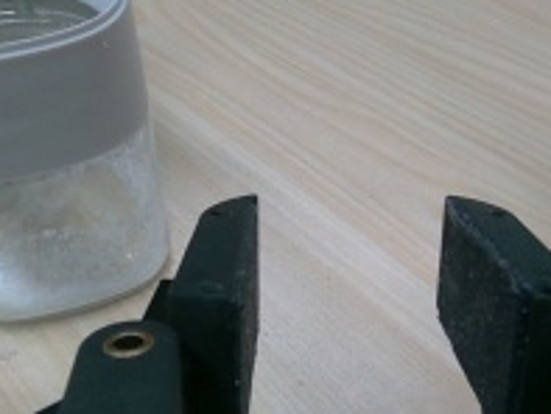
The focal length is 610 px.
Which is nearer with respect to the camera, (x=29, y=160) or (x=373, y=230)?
(x=29, y=160)

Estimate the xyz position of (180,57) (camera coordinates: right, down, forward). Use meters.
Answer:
(-0.049, -0.078, 0.317)

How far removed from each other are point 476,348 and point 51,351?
0.503 ft

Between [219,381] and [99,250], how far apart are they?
137mm

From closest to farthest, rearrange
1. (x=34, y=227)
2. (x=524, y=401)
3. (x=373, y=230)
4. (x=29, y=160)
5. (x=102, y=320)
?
1. (x=524, y=401)
2. (x=29, y=160)
3. (x=34, y=227)
4. (x=102, y=320)
5. (x=373, y=230)

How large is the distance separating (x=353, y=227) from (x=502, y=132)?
0.10m

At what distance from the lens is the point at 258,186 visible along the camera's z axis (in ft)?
0.83

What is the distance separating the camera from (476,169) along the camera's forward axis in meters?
0.26

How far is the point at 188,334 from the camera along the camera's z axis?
7.5cm

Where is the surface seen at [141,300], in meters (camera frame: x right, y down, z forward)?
(-0.046, 0.033, 0.214)

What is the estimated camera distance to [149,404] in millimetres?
61

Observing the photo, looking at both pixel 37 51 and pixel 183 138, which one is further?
pixel 183 138

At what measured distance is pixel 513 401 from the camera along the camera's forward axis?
0.08 m

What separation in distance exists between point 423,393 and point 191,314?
0.14 meters

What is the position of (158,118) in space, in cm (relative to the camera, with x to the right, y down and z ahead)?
(-5.4, -4.1, 28.3)

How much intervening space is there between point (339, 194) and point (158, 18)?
16.5 cm

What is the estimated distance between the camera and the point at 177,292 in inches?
2.98

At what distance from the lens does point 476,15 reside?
354 mm

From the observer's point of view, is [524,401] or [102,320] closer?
[524,401]

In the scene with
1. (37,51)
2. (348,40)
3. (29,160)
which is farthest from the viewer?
(348,40)

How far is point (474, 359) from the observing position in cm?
9.0

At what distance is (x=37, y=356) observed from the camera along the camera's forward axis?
199mm
